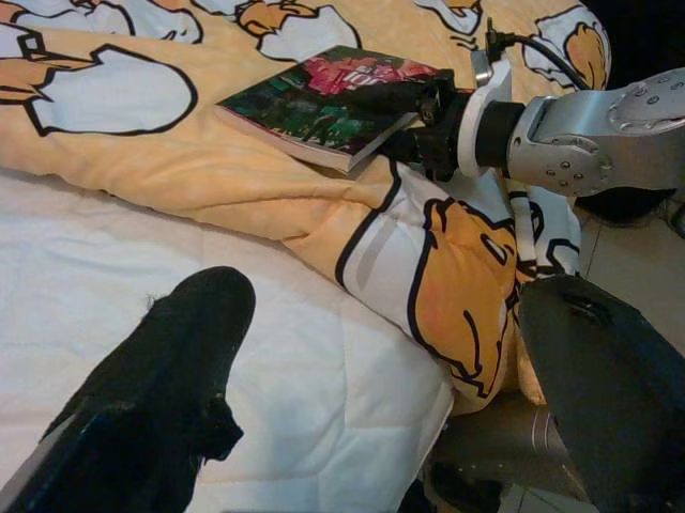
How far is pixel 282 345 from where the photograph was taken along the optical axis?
0.961ft

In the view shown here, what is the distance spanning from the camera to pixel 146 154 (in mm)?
321

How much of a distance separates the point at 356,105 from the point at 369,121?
0.029 m

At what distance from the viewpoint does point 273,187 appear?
1.007ft

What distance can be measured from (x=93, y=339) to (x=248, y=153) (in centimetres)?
17.0

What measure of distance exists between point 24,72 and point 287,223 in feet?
0.864

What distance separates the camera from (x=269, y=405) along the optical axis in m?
0.273

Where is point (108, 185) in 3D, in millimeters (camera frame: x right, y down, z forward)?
(-174, -55, 318)

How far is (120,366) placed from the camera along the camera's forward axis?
0.215ft

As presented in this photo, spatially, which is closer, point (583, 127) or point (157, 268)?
point (583, 127)

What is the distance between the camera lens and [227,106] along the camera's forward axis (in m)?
0.375

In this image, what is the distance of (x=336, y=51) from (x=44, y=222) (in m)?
0.332

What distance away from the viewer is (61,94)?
347 mm

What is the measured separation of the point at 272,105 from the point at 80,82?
159 mm

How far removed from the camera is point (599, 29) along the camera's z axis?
0.654 meters

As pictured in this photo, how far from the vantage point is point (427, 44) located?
529 mm

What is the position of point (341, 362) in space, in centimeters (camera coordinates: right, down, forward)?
(-0.3, 7.1, 30.0)

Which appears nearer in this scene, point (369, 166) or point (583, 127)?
point (583, 127)

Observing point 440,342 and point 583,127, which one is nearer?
point 583,127

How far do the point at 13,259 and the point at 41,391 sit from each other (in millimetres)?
105

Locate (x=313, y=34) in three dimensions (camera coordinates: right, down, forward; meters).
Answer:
(-0.039, -0.264, 0.507)

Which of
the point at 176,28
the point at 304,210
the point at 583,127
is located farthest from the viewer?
the point at 176,28

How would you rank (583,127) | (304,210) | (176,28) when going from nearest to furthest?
(583,127), (304,210), (176,28)
